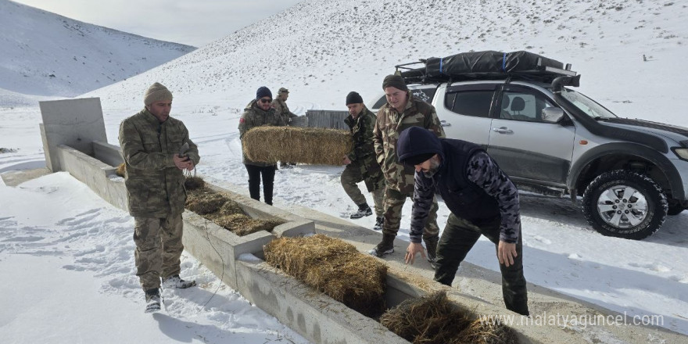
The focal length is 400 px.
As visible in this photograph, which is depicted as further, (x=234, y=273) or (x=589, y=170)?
(x=589, y=170)

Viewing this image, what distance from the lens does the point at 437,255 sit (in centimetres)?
322

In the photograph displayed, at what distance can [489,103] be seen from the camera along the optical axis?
19.3 ft

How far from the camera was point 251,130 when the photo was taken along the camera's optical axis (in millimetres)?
5777

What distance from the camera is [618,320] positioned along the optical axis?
2.89 m

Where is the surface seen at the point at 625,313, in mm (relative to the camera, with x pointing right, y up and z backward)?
(2282, -1142, -3264)

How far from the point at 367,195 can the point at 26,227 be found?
4998 millimetres

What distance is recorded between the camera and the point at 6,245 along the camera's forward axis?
4.77 m

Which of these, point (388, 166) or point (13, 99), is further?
point (13, 99)

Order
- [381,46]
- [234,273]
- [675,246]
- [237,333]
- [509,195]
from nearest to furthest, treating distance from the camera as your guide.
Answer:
[509,195] → [237,333] → [234,273] → [675,246] → [381,46]

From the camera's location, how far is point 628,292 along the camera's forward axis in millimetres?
3658

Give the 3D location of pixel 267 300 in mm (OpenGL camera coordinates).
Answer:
(-623, -1050, -3293)

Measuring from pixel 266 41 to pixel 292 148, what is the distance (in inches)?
1896

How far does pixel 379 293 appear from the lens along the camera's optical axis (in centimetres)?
310

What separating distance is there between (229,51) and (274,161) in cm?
5110

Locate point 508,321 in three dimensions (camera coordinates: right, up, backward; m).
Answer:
(1.04, -0.95, -2.55)

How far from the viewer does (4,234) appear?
514cm

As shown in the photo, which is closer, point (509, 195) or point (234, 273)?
point (509, 195)

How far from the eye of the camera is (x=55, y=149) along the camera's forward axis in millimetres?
8789

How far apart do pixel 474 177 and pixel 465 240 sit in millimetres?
699

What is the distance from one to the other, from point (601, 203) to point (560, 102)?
1.39 metres

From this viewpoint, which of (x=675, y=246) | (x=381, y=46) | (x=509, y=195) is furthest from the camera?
(x=381, y=46)

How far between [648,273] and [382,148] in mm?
2894
